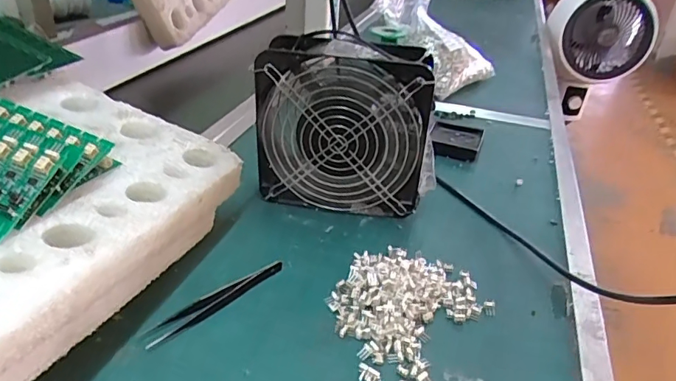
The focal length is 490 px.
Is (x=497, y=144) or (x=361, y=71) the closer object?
(x=361, y=71)

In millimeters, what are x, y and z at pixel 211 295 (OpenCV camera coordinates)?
(-93, 77, 360)

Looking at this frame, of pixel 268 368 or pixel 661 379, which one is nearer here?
pixel 268 368

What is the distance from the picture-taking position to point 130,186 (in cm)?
34.4

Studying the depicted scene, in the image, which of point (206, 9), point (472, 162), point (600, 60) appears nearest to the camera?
point (472, 162)

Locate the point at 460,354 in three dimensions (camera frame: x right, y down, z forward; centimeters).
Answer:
(8.4, 11.2, 33.6)

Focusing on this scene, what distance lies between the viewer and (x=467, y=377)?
0.32 meters

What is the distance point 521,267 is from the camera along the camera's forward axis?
415mm

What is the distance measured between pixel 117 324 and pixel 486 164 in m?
0.41

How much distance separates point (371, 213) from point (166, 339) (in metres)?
0.22

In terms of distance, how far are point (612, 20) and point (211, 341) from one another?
142.5 cm

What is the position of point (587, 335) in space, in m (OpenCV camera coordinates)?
(0.180, 0.105, 0.355)

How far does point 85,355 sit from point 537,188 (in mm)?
452

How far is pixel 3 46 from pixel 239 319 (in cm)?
30.7

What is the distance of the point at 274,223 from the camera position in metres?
0.46

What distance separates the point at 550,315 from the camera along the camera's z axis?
375mm

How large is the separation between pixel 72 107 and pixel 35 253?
0.631 ft

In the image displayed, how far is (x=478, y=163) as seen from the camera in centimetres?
55.8

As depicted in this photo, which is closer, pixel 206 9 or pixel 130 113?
pixel 130 113

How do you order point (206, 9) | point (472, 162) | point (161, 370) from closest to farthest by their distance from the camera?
point (161, 370)
point (472, 162)
point (206, 9)

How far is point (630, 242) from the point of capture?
1718 mm

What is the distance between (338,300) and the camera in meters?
0.37

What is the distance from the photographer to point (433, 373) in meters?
0.32
